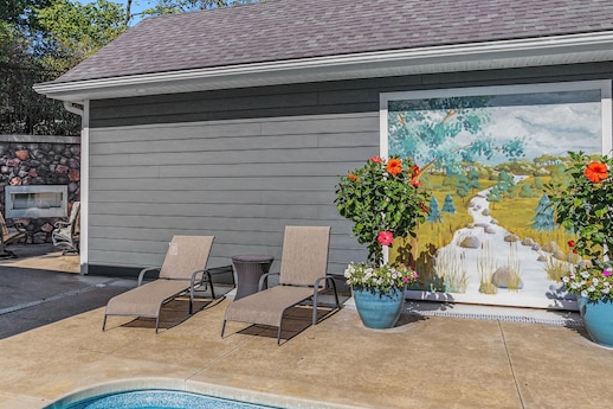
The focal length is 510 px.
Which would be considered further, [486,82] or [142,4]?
[142,4]

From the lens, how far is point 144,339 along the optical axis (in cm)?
481

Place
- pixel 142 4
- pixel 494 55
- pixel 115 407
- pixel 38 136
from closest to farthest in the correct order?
pixel 115 407 → pixel 494 55 → pixel 38 136 → pixel 142 4

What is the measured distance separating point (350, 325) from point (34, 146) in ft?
29.3

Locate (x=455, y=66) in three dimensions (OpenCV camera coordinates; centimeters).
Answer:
(166, -154, 584)

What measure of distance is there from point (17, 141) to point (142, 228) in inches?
211

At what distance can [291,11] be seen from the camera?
8.31 m

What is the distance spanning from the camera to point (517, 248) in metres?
5.96

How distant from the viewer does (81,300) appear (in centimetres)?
634

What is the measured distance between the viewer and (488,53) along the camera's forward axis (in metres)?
5.46

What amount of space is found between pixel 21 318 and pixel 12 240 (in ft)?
15.5

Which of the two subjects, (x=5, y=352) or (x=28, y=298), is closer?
(x=5, y=352)

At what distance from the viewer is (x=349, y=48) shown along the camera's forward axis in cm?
617

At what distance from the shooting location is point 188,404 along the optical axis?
3.68m

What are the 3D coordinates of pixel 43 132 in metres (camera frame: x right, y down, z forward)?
(-6.46, -1.77, 12.24)

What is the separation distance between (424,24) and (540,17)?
1311 mm

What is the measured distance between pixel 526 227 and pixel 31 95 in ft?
36.6

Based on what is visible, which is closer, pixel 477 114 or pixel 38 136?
pixel 477 114

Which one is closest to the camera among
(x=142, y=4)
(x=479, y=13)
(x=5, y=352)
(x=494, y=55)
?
(x=5, y=352)

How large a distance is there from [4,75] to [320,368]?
11.0m

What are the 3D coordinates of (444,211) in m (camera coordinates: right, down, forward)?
(1.63, 0.08, 6.20)

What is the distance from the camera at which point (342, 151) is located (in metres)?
6.46

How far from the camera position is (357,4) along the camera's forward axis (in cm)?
790
